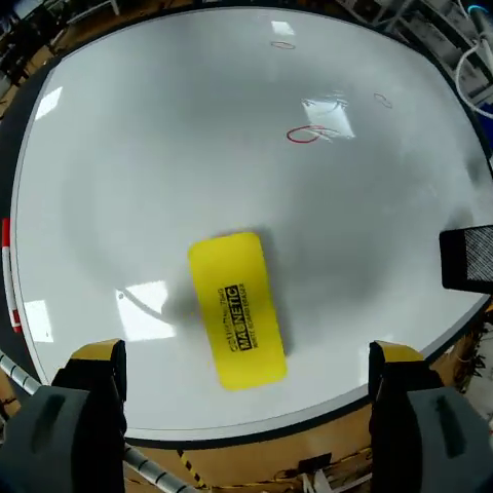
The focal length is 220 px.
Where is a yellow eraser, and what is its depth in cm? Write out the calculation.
Position in the image: (227, 264)
Edges: (202, 319), (272, 304)
Apparent span = √((272 − 202)² + (319 − 304)²) = 72 px
Actual span ≈ 4.7 cm
Distance from the camera = focal length × actual span / apparent span = 220 × 4.7 / 72 = 14.4 cm
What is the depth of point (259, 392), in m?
0.160
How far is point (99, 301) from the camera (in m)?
0.152
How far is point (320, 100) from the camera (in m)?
0.183
